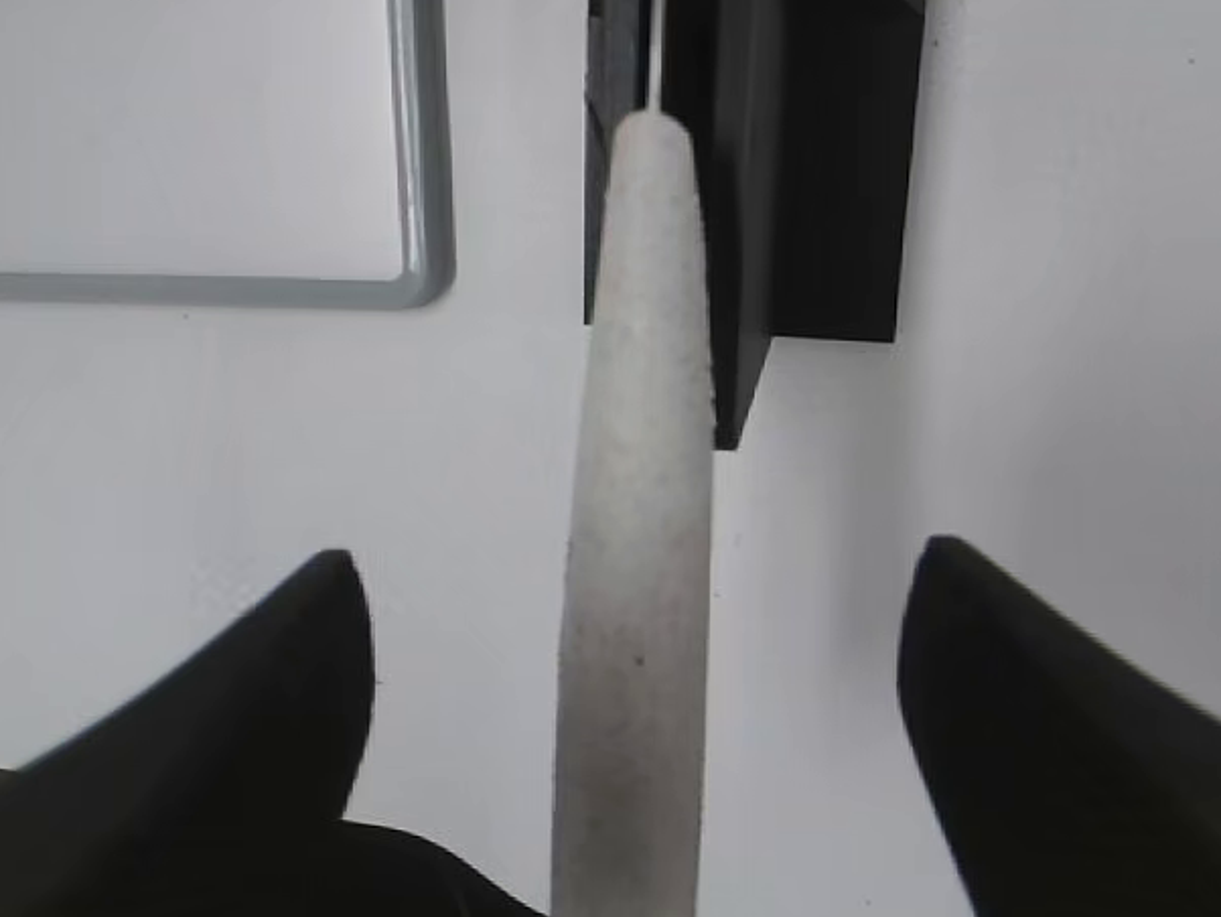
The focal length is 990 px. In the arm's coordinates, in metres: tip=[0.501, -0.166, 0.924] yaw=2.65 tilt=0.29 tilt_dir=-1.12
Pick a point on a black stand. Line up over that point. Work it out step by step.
Black stand: pixel (808, 151)
Going straight down, the gripper lands at: (639, 625)
Error right in the image ≈ 0.010 m
Error up in the image ≈ 0.057 m
Image right, in the arm's axes = (cos(yaw), sin(yaw)) = (cos(2.65), sin(2.65)) = (-0.882, 0.472)
Image up, in the arm's axes = (-sin(yaw), cos(yaw)) = (-0.472, -0.882)
Move = error right · image right + error up · image up = 0.010 · (-0.882, 0.472) + 0.057 · (-0.472, -0.882) = (-0.036, -0.046) m
New position = tip + move = (0.501, -0.166) + (-0.036, -0.046) = (0.465, -0.212) m
Length of the move = √((-0.036)² + (-0.046)²) = 0.058 m
Lined up before moving (within 0.02 m)? 0.058 ≥ 0.02, so no
